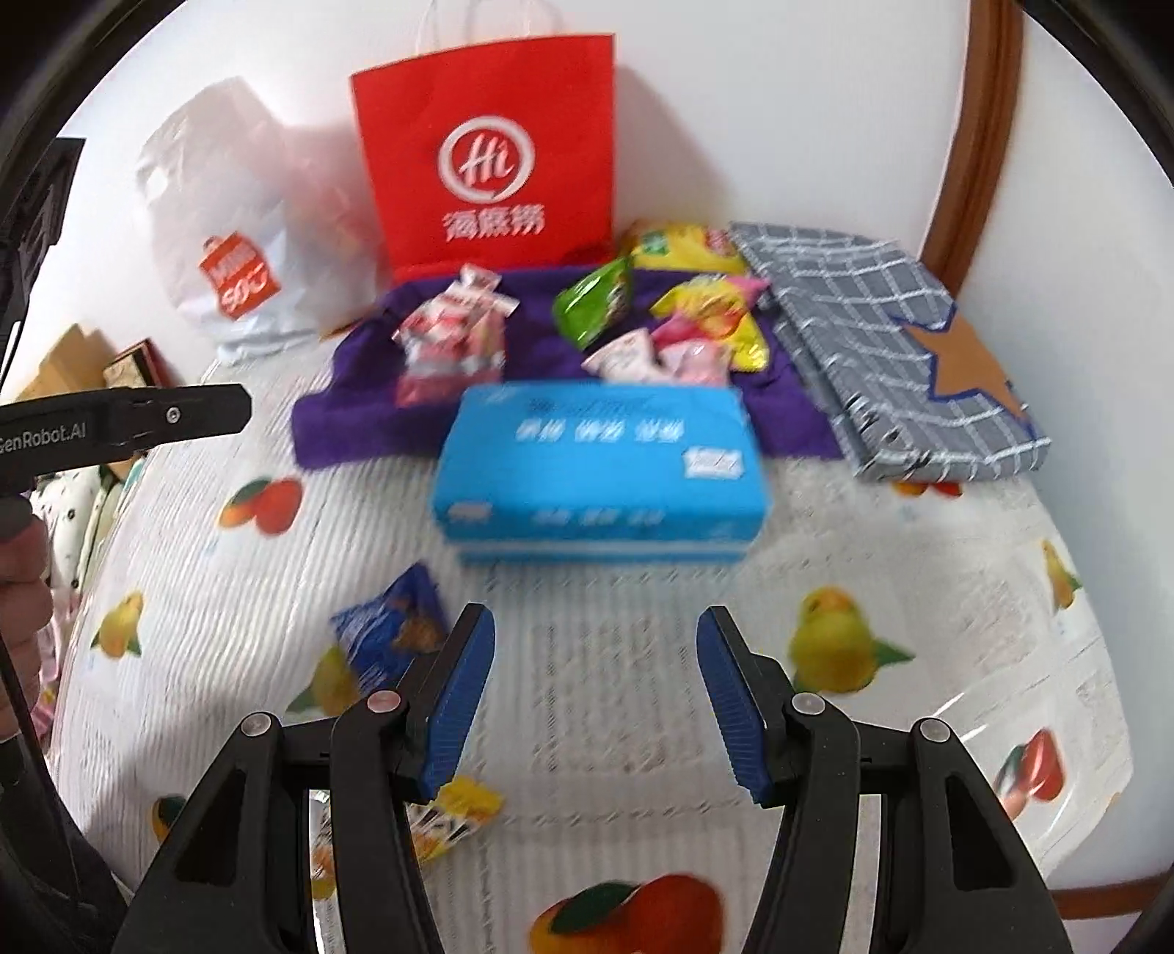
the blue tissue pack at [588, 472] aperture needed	92 millimeters
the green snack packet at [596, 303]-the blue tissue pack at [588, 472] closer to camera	The blue tissue pack
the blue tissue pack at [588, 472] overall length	151 millimeters
